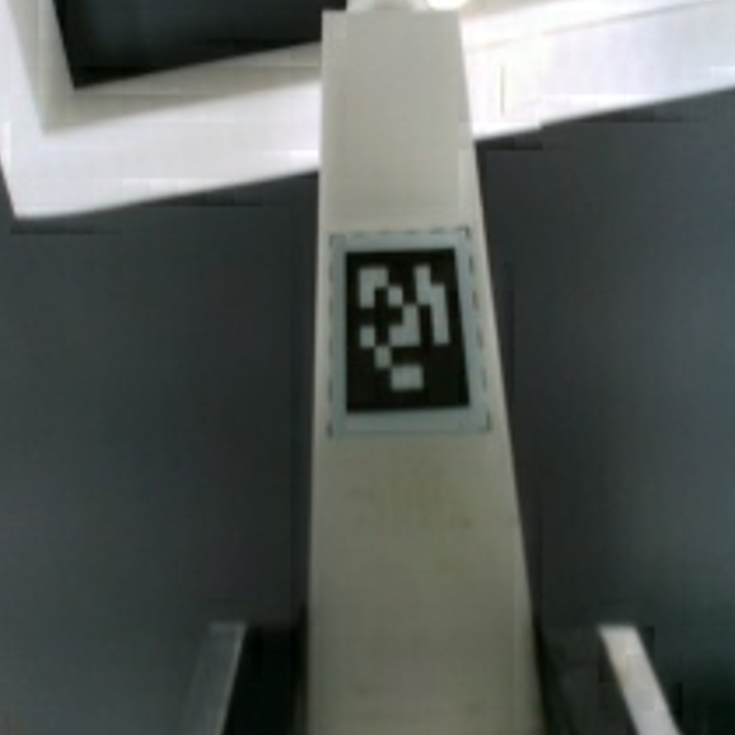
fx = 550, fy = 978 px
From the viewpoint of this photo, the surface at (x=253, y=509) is 33.6 centimeters away.
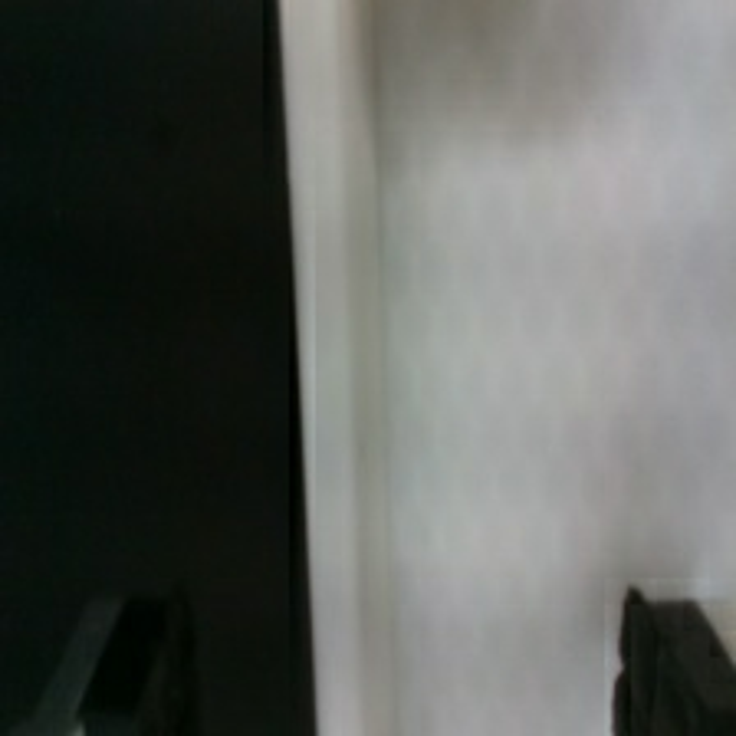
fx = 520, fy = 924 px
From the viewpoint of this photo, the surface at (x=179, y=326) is 10.4 centimeters away.
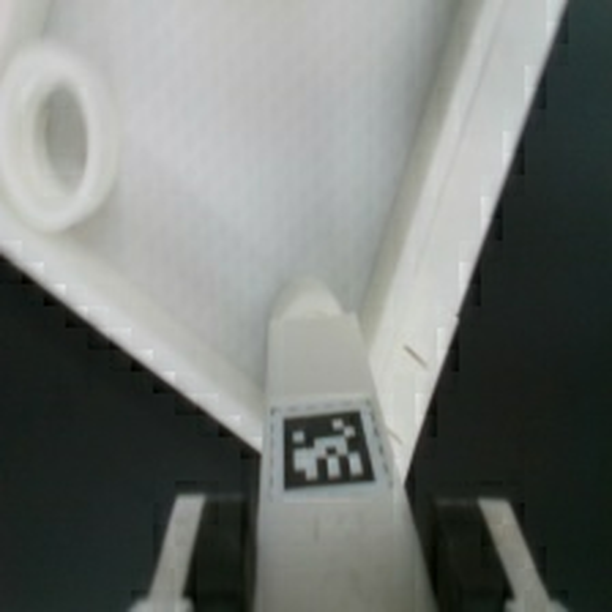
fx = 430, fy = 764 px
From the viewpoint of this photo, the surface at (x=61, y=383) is 18.1 centimeters away.
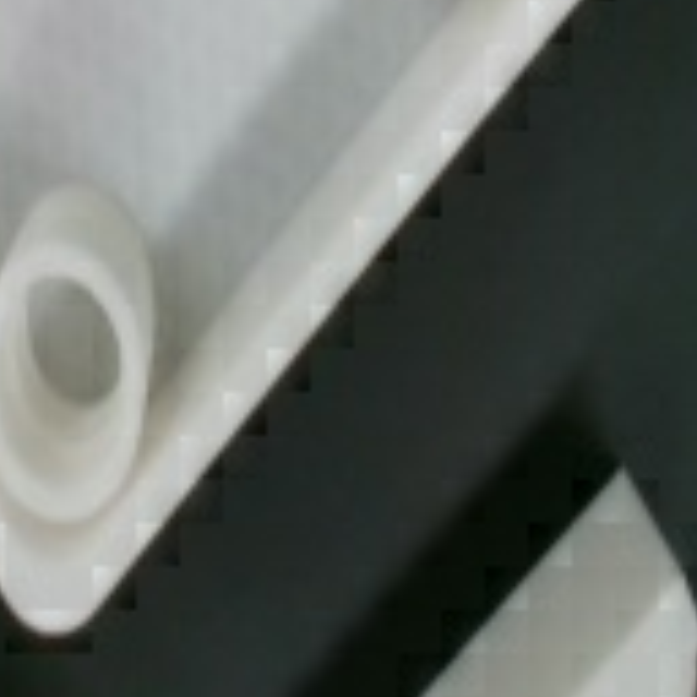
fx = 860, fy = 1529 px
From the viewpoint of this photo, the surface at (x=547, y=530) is 21.7 centimeters away.
